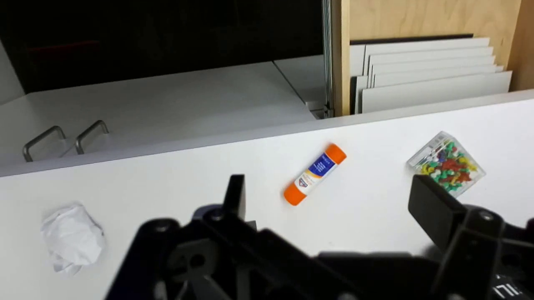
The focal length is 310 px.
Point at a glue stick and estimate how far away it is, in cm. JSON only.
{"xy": [331, 158], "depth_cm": 41.0}
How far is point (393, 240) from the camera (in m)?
0.498
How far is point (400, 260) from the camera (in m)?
0.094
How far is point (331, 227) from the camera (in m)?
0.476
